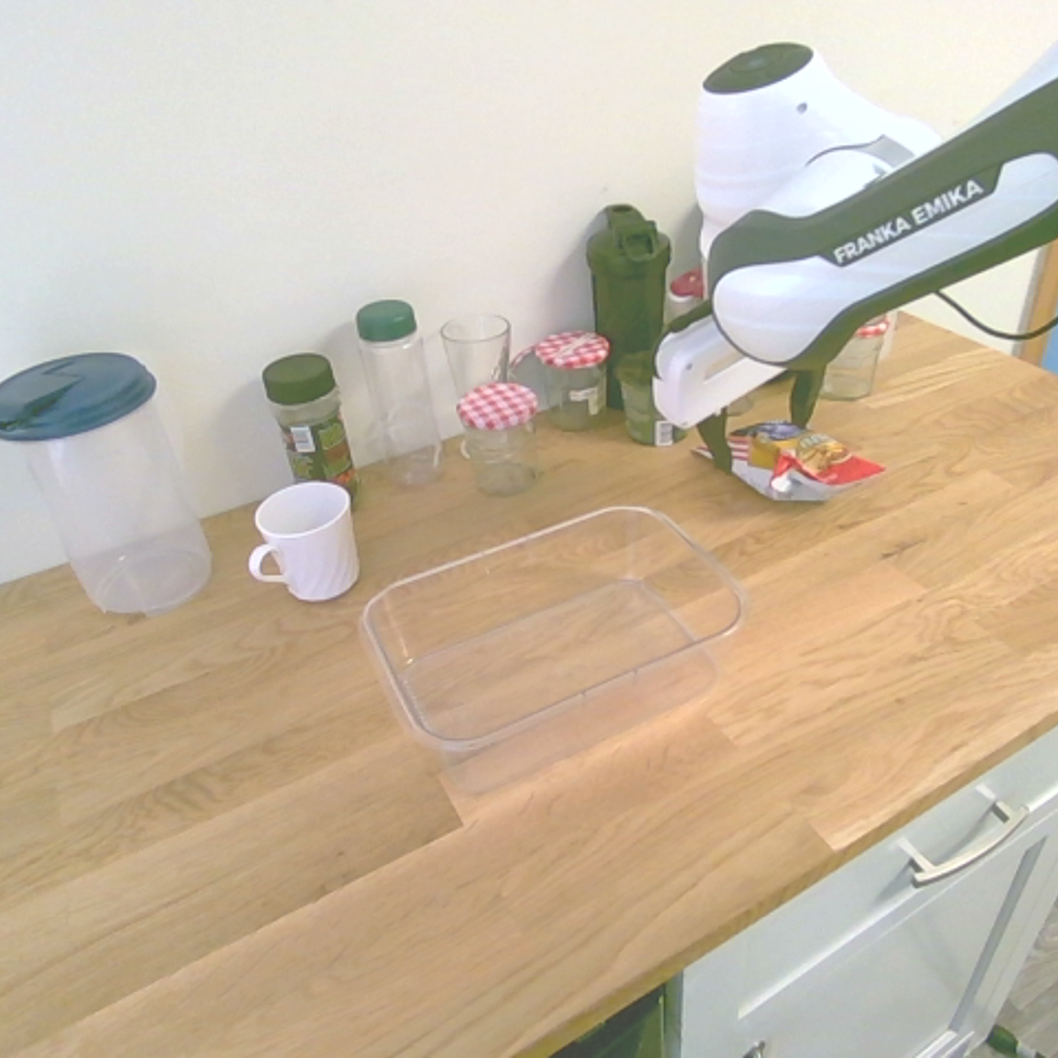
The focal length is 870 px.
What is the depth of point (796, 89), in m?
0.513
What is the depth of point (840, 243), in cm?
44.0
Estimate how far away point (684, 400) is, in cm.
67.4
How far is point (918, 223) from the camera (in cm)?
40.8
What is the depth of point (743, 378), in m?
0.695
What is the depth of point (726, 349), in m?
0.662
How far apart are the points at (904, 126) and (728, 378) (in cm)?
22.1
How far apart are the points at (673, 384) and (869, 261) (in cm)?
23.9
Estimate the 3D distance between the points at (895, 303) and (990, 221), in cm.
6.4
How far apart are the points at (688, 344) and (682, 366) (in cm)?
1.7
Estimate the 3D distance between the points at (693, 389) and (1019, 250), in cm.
30.0
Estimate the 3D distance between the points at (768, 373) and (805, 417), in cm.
10.3
